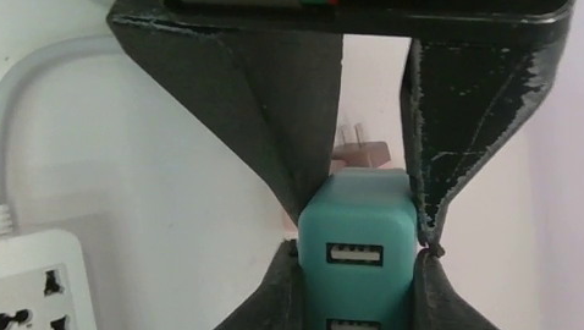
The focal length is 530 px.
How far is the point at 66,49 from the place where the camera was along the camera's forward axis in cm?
26.0

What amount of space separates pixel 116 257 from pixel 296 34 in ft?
0.650

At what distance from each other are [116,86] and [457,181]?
0.216m

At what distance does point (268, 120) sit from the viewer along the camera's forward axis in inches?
4.04

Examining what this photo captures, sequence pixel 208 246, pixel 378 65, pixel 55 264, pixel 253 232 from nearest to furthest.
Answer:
1. pixel 55 264
2. pixel 208 246
3. pixel 253 232
4. pixel 378 65

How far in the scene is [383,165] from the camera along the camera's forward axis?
0.359 m

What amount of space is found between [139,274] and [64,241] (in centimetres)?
6.1

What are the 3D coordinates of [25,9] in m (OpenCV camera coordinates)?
(-0.114, -0.067, 0.251)

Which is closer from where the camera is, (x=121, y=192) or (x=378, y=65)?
(x=121, y=192)

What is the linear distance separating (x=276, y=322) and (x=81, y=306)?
0.164 metres

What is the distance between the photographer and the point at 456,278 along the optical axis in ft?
1.662

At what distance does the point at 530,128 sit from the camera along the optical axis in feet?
2.121

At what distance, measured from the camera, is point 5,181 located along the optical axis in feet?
0.792

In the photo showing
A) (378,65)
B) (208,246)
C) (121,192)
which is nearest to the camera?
(121,192)

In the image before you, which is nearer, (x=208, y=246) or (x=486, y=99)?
(x=486, y=99)

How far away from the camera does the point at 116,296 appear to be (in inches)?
10.64

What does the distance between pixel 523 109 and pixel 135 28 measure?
0.063m

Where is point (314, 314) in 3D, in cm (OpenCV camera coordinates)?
(0.5, 3.3, 11.6)

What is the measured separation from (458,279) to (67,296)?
0.388 meters

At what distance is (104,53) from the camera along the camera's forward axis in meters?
0.273

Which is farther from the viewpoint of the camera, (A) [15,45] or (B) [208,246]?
(B) [208,246]

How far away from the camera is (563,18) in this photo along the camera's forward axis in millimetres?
64

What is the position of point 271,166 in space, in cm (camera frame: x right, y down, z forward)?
(-0.4, 0.0, 11.6)
